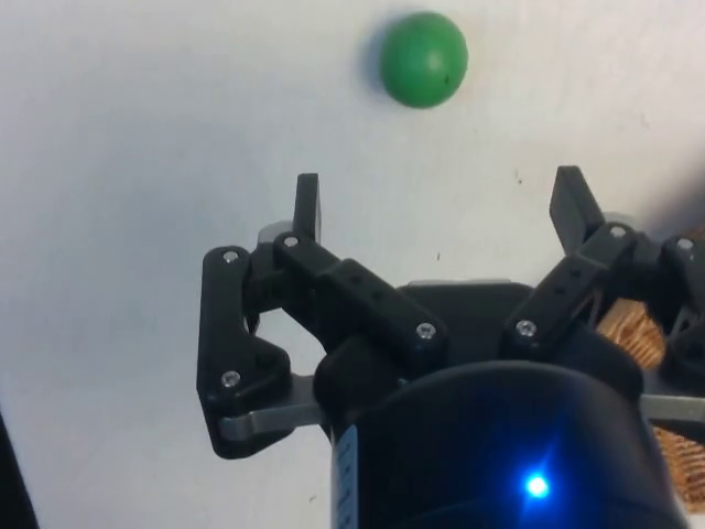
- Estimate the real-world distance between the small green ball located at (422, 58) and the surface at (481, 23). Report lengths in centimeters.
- The vector from the small green ball located at (422, 58) to the surface at (481, 23) has a length of 5.3 centimetres.
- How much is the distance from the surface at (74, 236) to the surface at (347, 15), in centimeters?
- Measured in 3D, the distance from the surface at (74, 236) to the surface at (347, 15) is 20.8 centimetres.
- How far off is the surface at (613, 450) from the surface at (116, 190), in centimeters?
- The actual distance between the surface at (116, 190) and the surface at (613, 450) is close to 34.4 centimetres.
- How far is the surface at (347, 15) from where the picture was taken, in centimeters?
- From where the picture was taken, the surface at (347, 15) is about 33.8 centimetres away.
